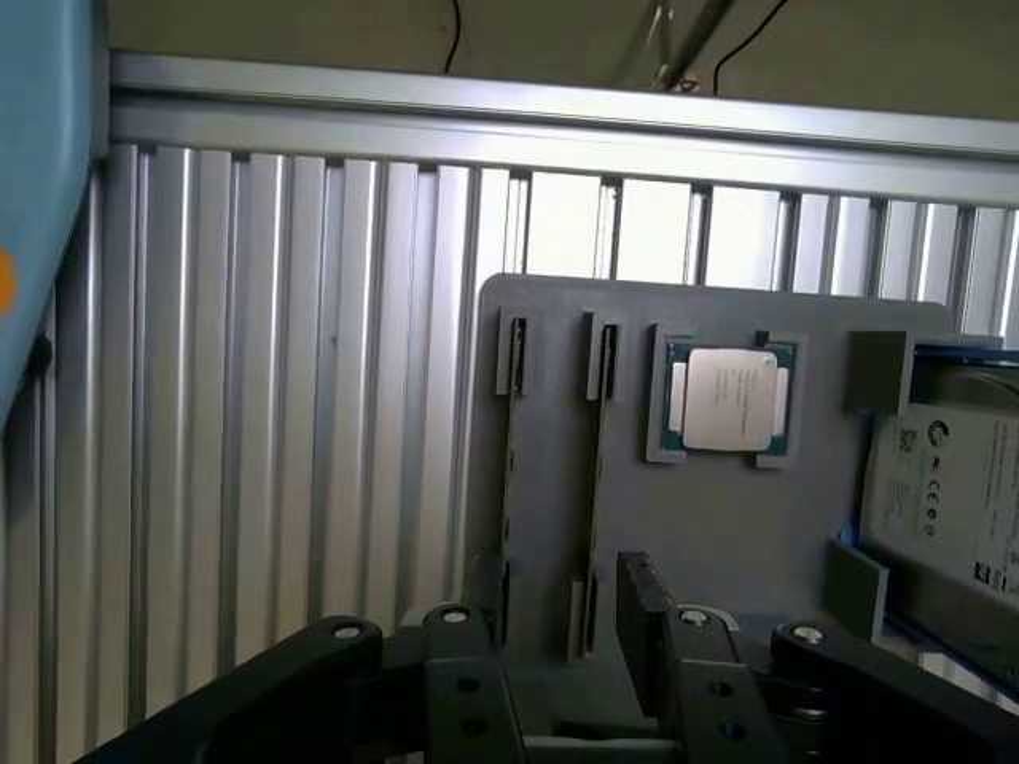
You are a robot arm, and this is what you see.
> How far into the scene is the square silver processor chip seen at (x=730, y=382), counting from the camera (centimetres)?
The square silver processor chip seen at (x=730, y=382) sits about 25.8 cm away.
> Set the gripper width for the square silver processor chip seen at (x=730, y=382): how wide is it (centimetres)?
Just about 3.8 cm.
